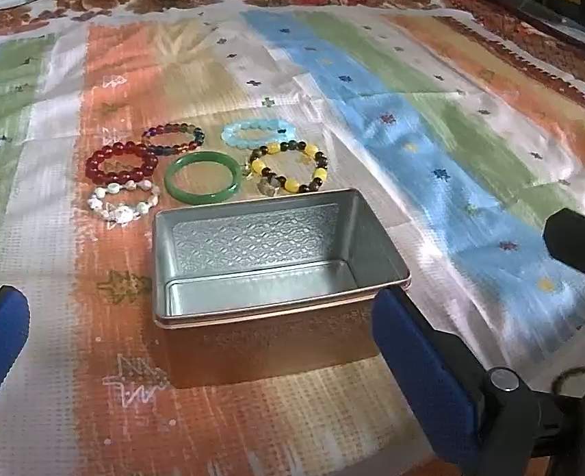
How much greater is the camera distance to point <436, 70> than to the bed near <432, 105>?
10.9 cm

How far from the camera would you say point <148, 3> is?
77.6 cm

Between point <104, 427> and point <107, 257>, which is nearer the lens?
point <104, 427>

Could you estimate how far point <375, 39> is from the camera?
74.4 cm

